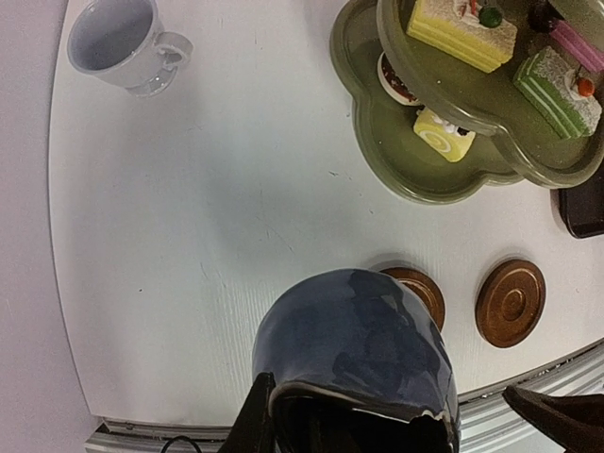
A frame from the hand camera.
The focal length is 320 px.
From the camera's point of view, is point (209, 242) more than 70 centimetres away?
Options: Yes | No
No

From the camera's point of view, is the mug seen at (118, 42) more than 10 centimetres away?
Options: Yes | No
Yes

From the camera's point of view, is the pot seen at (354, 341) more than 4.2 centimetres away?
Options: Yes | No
Yes

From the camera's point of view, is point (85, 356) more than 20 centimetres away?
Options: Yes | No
Yes

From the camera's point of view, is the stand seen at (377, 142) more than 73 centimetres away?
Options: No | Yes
No

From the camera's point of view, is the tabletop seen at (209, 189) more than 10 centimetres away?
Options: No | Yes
Yes

